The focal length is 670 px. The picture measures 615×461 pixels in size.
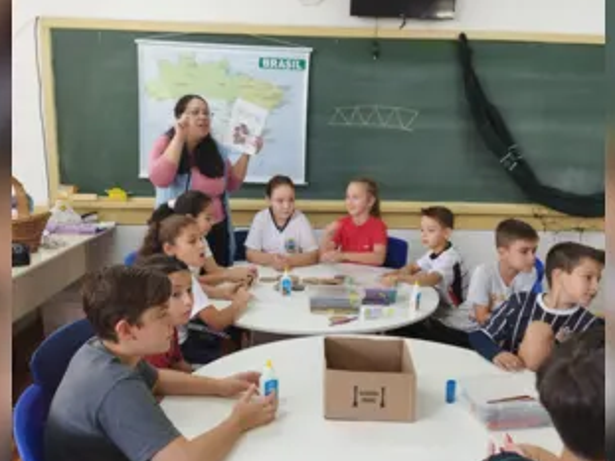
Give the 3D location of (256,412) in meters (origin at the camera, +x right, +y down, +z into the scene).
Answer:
(-0.11, 0.38, 1.39)

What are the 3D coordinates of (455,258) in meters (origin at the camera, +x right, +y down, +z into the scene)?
(0.67, 0.13, 3.03)

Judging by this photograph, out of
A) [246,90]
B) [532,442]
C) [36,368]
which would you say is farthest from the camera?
[246,90]

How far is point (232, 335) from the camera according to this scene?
2792 millimetres

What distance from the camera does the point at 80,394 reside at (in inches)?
52.2

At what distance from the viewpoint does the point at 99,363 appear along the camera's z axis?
136 centimetres

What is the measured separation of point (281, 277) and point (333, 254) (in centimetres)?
65

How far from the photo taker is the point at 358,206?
3.52 meters

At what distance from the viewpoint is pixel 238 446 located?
4.29 feet

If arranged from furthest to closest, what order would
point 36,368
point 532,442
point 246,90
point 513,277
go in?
1. point 246,90
2. point 513,277
3. point 36,368
4. point 532,442

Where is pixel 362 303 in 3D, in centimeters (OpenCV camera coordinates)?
(21, 28, 250)

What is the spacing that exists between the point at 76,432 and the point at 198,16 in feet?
9.49

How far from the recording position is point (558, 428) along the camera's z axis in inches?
20.3

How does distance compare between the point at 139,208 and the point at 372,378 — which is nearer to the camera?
the point at 372,378

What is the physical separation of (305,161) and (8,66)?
3.64m

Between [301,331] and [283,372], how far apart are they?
0.42 metres

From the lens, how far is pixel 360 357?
1718 millimetres

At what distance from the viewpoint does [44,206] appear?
3.81 m

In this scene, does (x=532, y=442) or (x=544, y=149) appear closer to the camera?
(x=532, y=442)

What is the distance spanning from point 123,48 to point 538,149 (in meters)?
2.41

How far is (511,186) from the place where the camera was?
12.7 ft

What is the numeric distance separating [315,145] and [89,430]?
2.76 metres
